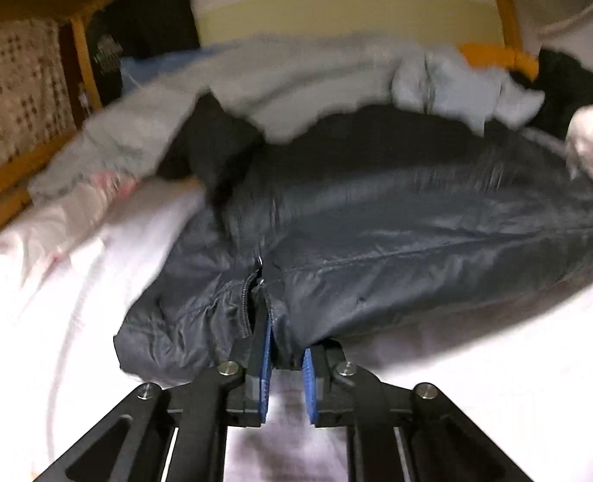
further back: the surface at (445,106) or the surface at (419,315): The surface at (445,106).
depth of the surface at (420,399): 62mm.
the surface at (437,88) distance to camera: 582mm.
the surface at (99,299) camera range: 222mm.
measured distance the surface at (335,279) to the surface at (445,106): 715mm.
